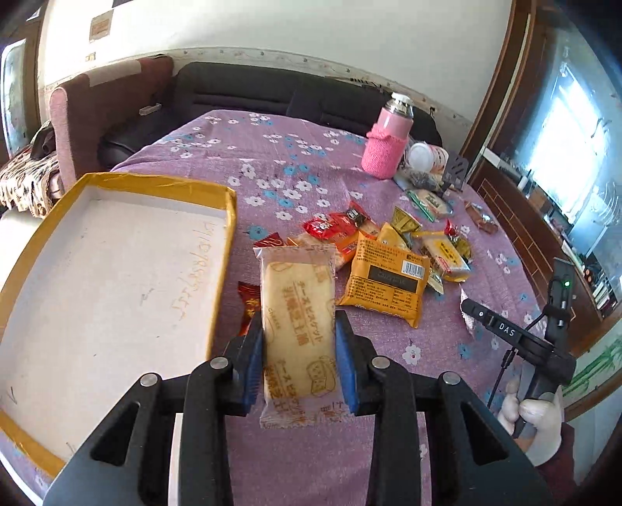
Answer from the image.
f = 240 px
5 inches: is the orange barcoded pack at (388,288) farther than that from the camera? yes
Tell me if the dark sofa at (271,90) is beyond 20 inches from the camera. yes
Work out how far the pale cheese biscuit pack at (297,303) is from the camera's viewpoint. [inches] about 4.2 inches
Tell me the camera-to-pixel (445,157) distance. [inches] about 21.1 inches
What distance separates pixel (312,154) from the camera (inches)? about 18.9 inches
